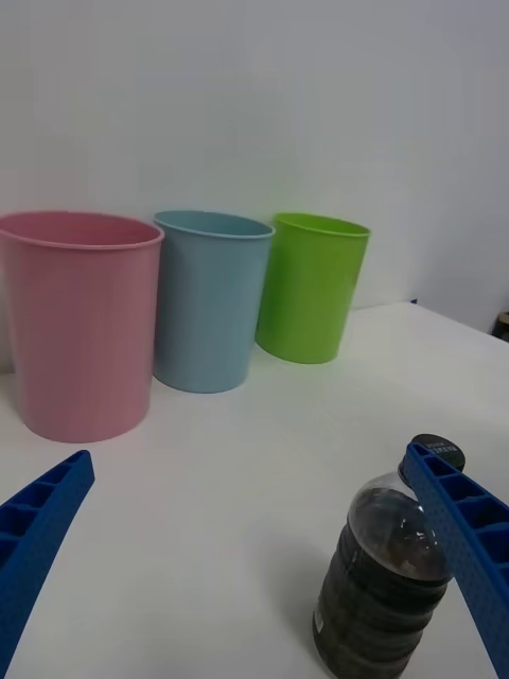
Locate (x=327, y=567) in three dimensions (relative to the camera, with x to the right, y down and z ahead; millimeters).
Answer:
(64, 196, 360)

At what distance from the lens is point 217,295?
0.521 metres

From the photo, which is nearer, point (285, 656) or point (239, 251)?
point (285, 656)

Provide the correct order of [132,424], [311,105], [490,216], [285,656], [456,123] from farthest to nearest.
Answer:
[490,216] → [456,123] → [311,105] → [132,424] → [285,656]

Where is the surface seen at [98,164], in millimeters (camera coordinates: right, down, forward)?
(-194, -222, 519)

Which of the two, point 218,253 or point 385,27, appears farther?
point 385,27

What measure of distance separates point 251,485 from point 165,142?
0.451 m

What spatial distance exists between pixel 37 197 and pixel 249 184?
1.028 ft

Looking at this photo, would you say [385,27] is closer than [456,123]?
Yes

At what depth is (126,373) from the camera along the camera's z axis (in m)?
0.453

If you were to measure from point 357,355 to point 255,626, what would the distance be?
0.529 meters

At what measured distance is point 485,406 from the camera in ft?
2.148

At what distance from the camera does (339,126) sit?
0.721 meters

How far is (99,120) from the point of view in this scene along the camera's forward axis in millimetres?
500

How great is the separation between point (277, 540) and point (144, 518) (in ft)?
0.406

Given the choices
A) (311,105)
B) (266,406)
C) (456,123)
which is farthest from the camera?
(456,123)

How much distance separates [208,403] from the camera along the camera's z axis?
0.564 metres

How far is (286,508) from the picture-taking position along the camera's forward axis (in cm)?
41.6

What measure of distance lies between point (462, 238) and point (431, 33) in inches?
20.86

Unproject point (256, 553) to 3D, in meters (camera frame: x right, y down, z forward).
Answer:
(0.003, 0.186, 0.365)

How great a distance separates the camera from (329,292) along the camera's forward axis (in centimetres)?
65.5

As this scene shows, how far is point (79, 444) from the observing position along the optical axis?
46.0cm

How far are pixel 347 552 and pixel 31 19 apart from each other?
57.4 cm
